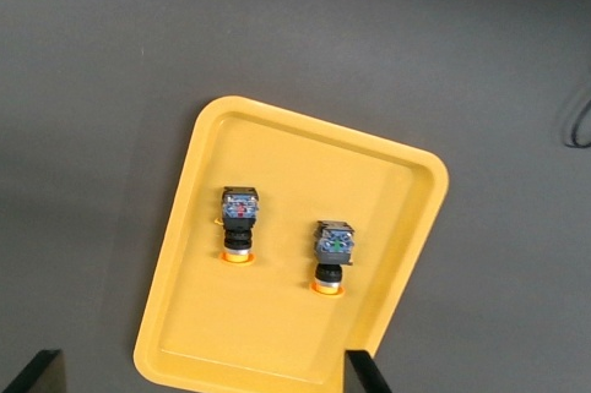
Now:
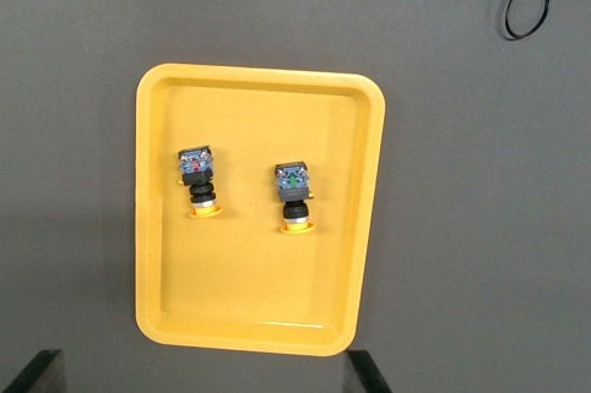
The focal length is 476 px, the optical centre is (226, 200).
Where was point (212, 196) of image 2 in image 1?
[249, 244]
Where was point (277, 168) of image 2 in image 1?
[323, 227]
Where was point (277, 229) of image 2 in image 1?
[302, 284]
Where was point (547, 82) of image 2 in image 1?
[588, 193]
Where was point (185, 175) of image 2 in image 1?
[227, 218]
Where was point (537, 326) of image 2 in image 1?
out of view
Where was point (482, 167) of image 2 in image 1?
[510, 259]
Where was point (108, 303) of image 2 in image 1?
[100, 330]
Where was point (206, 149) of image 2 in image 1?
[254, 194]
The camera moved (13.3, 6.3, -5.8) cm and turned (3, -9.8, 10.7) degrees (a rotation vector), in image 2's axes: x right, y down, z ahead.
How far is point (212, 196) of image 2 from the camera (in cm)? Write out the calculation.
Same point in image 1: (249, 244)
Lens distortion: small
With the camera's turn undone = (249, 244) rotated by (-3, 9.8, -10.7) degrees = (343, 258)
Disparity in x = 343 − 212 = 131 px
Pixels from centre = 343 − 226 = 117 px
Depth = (focal length × move right − pixels from centre × move ahead) / disparity = (476 × 13.3 − 117 × (-5.8)) / 131 = (6330.8 − (-678.6)) / 131 = 7009.4 / 131 = 53.5 cm
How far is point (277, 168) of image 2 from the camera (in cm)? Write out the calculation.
Same point in image 1: (323, 227)
Lens distortion: small
With the camera's turn undone = (323, 227) rotated by (-3, 9.8, -10.7) degrees = (418, 227)
Disparity in x = 418 − 277 = 141 px
Pixels from centre = 418 − 226 = 192 px
Depth = (focal length × move right − pixels from centre × move ahead) / disparity = (476 × 13.3 − 192 × (-5.8)) / 141 = (6330.8 − (-1113.6)) / 141 = 7444.4 / 141 = 52.8 cm
